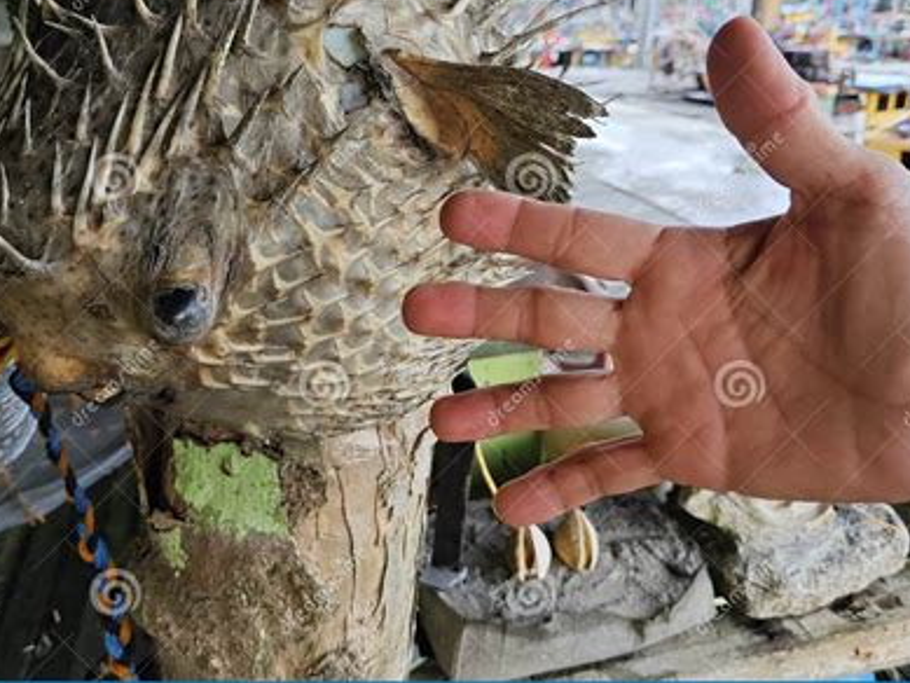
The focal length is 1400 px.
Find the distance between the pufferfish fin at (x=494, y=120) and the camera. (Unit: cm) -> 80.7 centimeters
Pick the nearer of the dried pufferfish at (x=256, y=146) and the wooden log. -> the dried pufferfish
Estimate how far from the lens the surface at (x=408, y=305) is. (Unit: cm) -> 83.5 centimeters
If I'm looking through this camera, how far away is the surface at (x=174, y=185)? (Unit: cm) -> 77.3 centimeters
